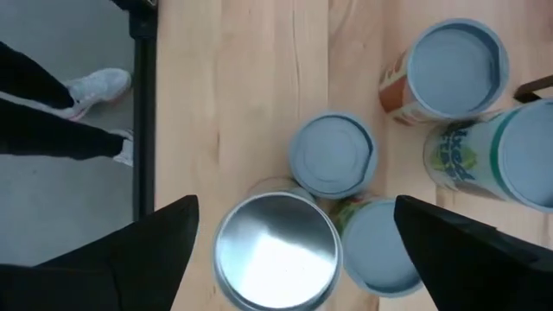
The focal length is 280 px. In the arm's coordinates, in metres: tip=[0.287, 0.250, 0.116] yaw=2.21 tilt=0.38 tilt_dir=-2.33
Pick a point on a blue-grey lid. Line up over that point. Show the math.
Blue-grey lid: at (333, 155)
Going straight down, the gripper lands at: (300, 195)
Gap right in the image ≈ 0.026 m
Gap up in the image ≈ 0.020 m
Image right, in the arm's axes = (cos(yaw), sin(yaw)) = (cos(2.21), sin(2.21)) = (-0.597, 0.803)
Image up, in the arm's axes = (-sin(yaw), cos(yaw)) = (-0.803, -0.597)
Move = gap right · image right + gap up · image up = 0.026 · (-0.597, 0.803) + 0.020 · (-0.803, -0.597) = (-0.032, 0.009) m
Target = tip + move = (0.287, 0.250) + (-0.032, 0.009) = (0.255, 0.259) m
Length of the move = √((-0.032)² + 0.009²) = 0.033 m
Already lined up (within 0.02 m)? 0.033 ≥ 0.02, so no
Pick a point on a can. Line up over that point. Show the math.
Can: at (444, 80)
Going straight down, the gripper lands at: (300, 195)
Gap right in the image ≈ 0.097 m
Gap up in the image ≈ 0.071 m
Image right, in the arm's axes = (cos(yaw), sin(yaw)) = (cos(2.21), sin(2.21)) = (-0.597, 0.803)
Image up, in the arm's axes = (-sin(yaw), cos(yaw)) = (-0.803, -0.597)
Move = gap right · image right + gap up · image up = 0.097 · (-0.597, 0.803) + 0.071 · (-0.803, -0.597) = (-0.115, 0.036) m
Target = tip + move = (0.287, 0.250) + (-0.115, 0.036) = (0.172, 0.286) m
Length of the move = √((-0.115)² + 0.036²) = 0.121 m
Already lined up (within 0.02 m)? 0.121 ≥ 0.02, so no
